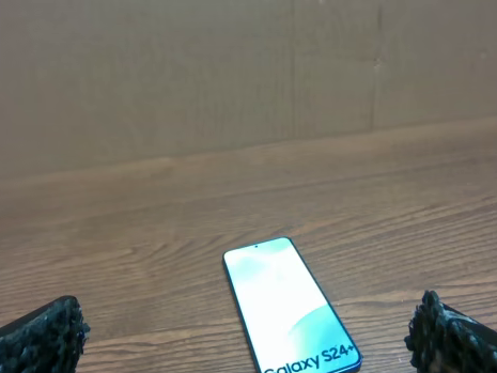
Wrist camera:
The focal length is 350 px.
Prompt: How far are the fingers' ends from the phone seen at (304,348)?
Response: About 18.7 centimetres.

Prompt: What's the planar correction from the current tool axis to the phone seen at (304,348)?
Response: Right by 3.8 centimetres, down by 14.6 centimetres.

